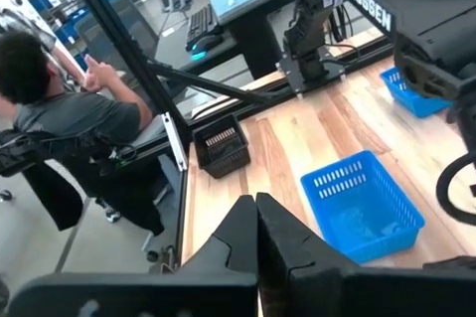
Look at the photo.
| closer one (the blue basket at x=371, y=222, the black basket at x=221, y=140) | the blue basket |
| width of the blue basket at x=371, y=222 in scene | 11.7 centimetres |
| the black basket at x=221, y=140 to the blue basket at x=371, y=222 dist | 43.3 centimetres |
